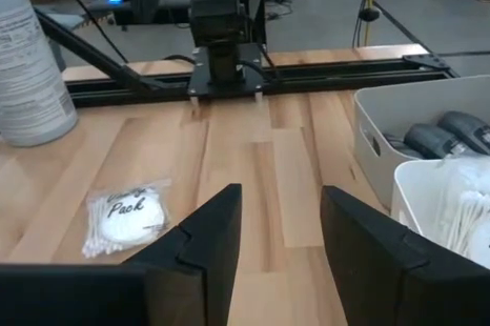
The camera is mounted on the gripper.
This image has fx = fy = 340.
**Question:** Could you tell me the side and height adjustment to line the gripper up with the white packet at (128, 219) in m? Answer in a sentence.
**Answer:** Centering the claw on the white packet at (128, 219) means moving it 0.138 m to the left and 0.139 m down.

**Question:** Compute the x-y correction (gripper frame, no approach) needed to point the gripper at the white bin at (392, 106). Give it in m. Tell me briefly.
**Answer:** Go 0.157 m to the right and 0.053 m down.

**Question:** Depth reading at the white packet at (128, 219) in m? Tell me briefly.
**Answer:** The white packet at (128, 219) sits 0.340 m from the camera.

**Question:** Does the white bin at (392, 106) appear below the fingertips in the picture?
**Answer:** No.

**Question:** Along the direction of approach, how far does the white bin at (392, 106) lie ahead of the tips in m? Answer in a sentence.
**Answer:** In the gripper's forward direction, the gap from the tips to the white bin at (392, 106) measures 0.308 m.

